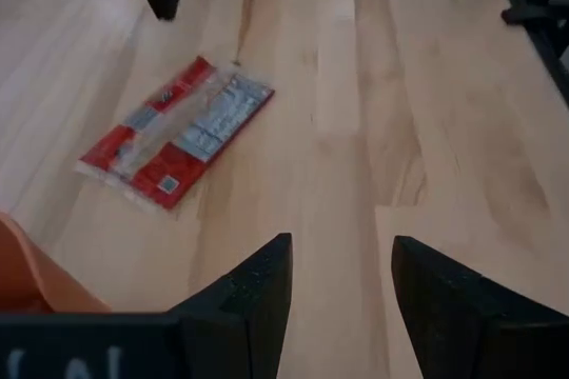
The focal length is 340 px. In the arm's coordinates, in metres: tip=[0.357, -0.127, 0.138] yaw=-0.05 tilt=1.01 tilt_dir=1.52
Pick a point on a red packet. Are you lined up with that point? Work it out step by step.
Red packet: at (153, 156)
Going straight down, the gripper lands at: (333, 353)
Error right in the image: about -0.155 m
Error up in the image: about 0.154 m
Image right, in the arm's axes = (cos(yaw), sin(yaw)) = (cos(-0.05), sin(-0.05)) = (0.999, -0.050)
Image up, in the arm's axes = (-sin(yaw), cos(yaw)) = (0.050, 0.999)
Move = error right * image right + error up * image up = -0.155 * (0.999, -0.050) + 0.154 * (0.050, 0.999) = (-0.147, 0.162) m
New position = tip + move = (0.357, -0.127) + (-0.147, 0.162) = (0.210, 0.035) m
Distance to move = sqrt((-0.147)^2 + 0.162^2) = 0.219 m
Lined up (within 0.02 m)? 0.219 >= 0.02, so no
